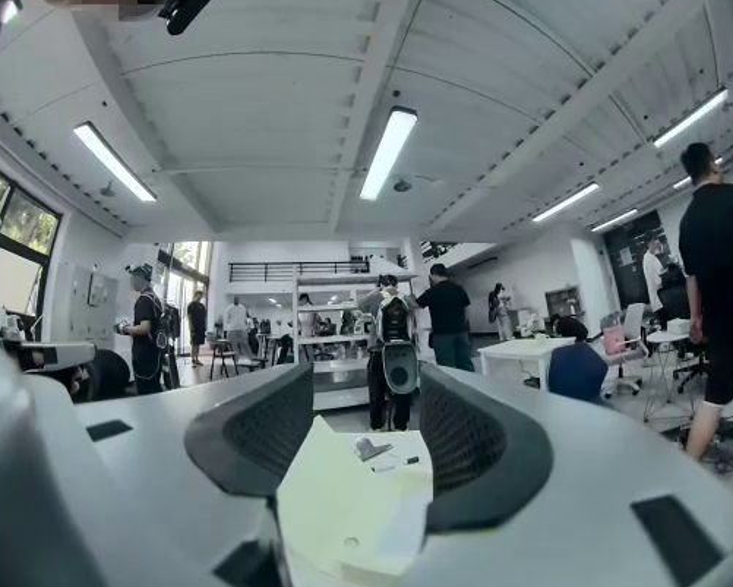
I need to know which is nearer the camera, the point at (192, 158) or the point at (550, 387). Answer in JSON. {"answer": "point at (550, 387)"}
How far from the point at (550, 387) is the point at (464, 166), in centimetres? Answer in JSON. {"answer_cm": 241}
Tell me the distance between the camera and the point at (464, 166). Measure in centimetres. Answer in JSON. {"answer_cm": 226}
